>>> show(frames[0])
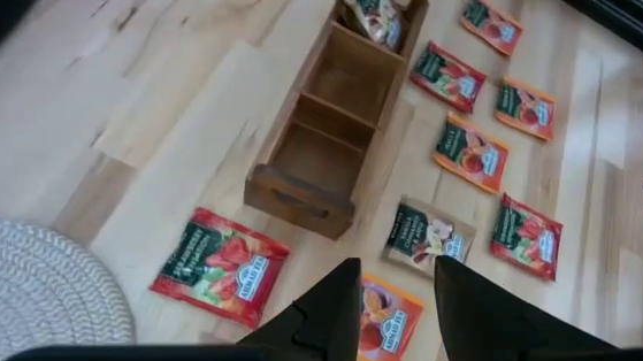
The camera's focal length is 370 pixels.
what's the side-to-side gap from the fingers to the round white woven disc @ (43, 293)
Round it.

0.21 metres to the left

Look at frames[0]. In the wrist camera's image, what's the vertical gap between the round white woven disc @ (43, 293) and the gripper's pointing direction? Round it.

0.07 metres down

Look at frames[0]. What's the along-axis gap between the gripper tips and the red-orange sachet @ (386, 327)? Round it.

about 0.14 metres

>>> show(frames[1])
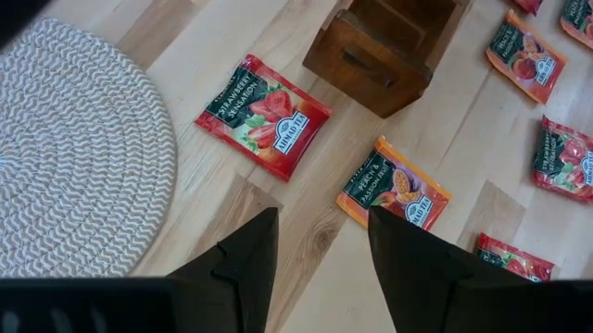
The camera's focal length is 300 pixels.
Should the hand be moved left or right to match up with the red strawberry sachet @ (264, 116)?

left

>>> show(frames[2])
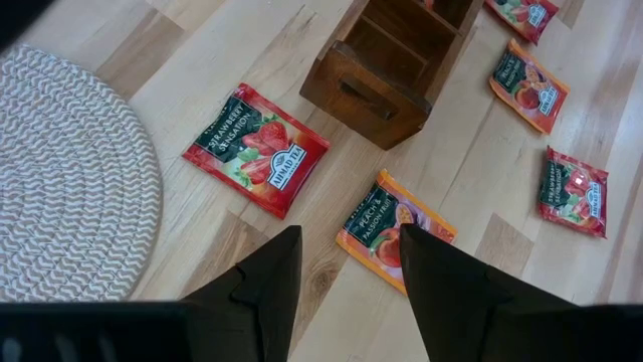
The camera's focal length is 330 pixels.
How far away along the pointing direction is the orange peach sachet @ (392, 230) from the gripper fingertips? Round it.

about 0.11 metres

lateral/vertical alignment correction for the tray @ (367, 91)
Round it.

0.02 metres to the right, 0.04 metres up

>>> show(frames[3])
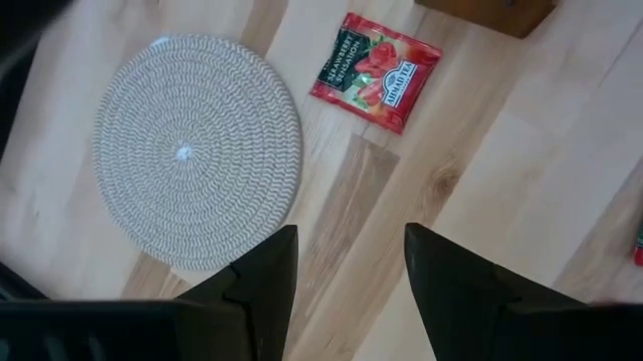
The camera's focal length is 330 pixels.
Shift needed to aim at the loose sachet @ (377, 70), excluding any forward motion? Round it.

0.03 metres to the right, 0.05 metres up

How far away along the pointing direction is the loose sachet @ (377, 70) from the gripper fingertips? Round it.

about 0.15 metres

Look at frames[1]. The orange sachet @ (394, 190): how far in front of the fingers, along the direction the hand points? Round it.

about 0.11 metres

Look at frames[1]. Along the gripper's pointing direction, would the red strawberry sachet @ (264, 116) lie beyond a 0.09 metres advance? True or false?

true

